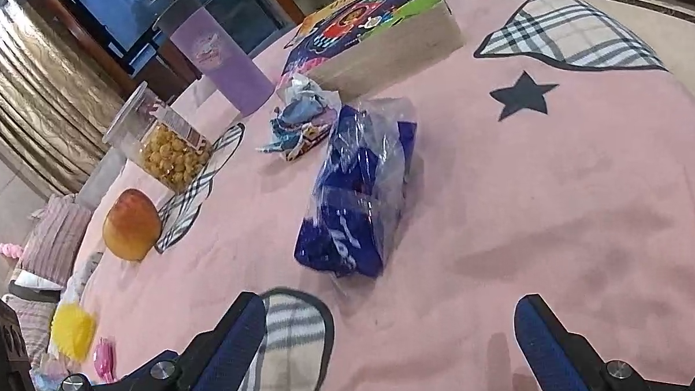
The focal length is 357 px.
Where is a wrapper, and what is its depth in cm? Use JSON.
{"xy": [298, 121], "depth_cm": 28.5}
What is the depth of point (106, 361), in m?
0.282
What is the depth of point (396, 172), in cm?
18.9
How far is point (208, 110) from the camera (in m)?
0.643
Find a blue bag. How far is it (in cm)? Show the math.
Location: (359, 186)
Endpoints: (317, 175), (404, 200)
Apparent span = sqrt((404 - 317)**2 + (200 - 175)**2) = 91 px
Real span ~ 4.9 cm
Distance from the camera = focal length * real span / apparent span = 357 * 4.9 / 91 = 19.2 cm
